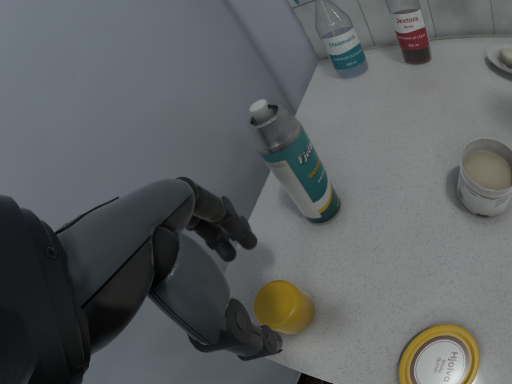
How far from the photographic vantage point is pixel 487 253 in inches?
5.68

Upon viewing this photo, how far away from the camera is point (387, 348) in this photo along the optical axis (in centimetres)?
15.4

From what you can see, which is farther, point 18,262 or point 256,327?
point 256,327

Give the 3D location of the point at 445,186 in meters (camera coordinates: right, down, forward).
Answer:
(0.203, -0.006, 0.206)

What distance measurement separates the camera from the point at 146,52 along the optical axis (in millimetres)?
349

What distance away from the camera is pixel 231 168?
0.521m

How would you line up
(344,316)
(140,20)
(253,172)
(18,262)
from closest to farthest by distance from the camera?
(18,262)
(344,316)
(140,20)
(253,172)

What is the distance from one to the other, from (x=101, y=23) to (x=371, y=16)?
52.5 cm

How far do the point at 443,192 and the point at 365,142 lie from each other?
132mm

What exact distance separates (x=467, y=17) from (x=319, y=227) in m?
0.539

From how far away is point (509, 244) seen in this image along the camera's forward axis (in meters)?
0.132

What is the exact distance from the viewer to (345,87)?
0.410m

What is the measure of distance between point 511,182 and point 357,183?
180 mm

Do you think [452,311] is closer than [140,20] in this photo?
Yes

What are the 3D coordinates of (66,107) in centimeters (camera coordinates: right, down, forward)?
(-26.9, -12.0, 25.8)

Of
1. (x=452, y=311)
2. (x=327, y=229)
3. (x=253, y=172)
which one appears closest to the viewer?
(x=452, y=311)

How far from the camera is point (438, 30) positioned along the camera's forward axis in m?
0.333

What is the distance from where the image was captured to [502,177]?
0.466 feet

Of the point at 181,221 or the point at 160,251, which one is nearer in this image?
the point at 160,251

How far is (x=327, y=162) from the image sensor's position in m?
0.323

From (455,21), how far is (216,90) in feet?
1.807

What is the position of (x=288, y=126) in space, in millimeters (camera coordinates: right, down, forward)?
(26, -52, 187)

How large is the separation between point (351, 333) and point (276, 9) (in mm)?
633
